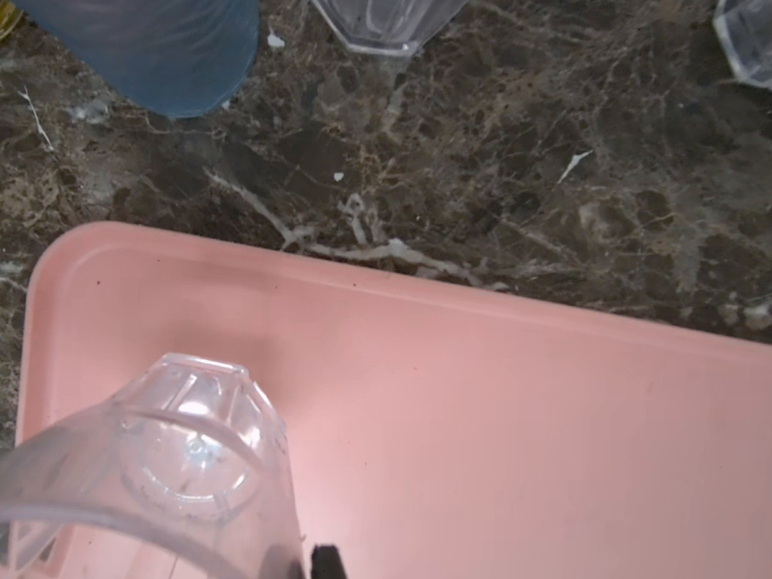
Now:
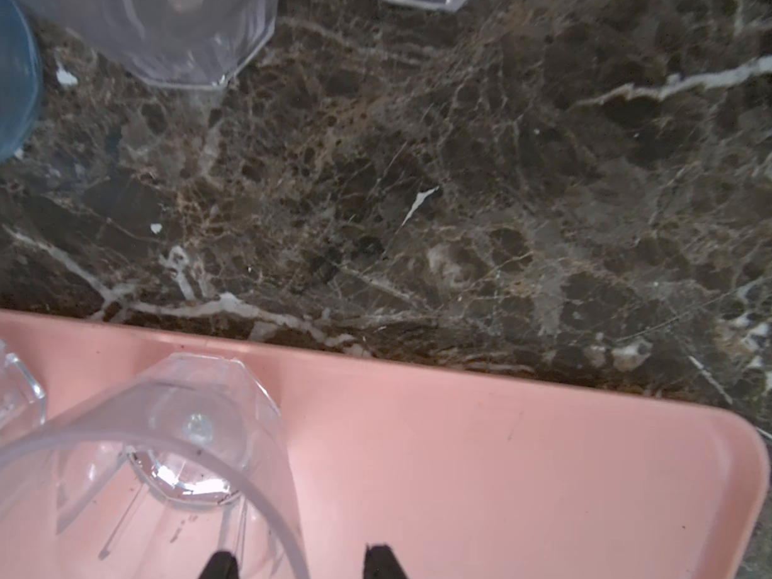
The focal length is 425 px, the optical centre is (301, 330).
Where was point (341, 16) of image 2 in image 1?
[516, 0]
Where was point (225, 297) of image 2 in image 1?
[394, 242]
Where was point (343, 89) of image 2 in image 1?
[513, 61]
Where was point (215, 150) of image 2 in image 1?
[398, 109]
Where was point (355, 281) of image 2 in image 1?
[512, 233]
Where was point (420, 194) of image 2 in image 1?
[575, 156]
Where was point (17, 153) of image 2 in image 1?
[225, 104]
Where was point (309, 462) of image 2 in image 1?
[461, 404]
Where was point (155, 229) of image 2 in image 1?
[338, 177]
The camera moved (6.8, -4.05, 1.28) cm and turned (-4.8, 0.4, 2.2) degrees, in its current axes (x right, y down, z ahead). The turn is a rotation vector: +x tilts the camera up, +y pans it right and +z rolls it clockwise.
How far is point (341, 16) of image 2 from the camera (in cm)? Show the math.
Match in image 1: (516, 0)
Lens distortion: small, but non-square pixels can throw off triangulation
Depth by eye ≈ 15.1 cm
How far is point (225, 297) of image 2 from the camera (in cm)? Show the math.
Match in image 1: (394, 242)
Lens distortion: small
Without the rotation = (394, 242) rotated by (4.8, -0.4, -2.2) degrees = (389, 201)
Shift in x = 389 − 225 = 164 px
Pixels from centre = 389 − 301 = 88 px
Depth = (focal length × move right − pixels from centre × move ahead) / shift = (425 × 6.8 − 88 × 1.28) / 164 = (2890 − 112.64) / 164 = 2777.36 / 164 = 16.9 cm
